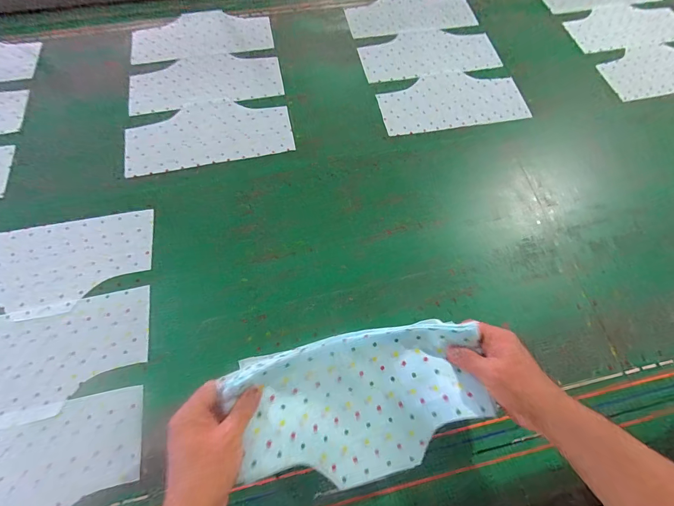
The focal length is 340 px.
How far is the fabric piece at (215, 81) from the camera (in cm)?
76.2
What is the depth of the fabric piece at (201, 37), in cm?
83.0
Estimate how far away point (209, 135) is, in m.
0.695
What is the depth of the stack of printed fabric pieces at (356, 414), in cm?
41.7
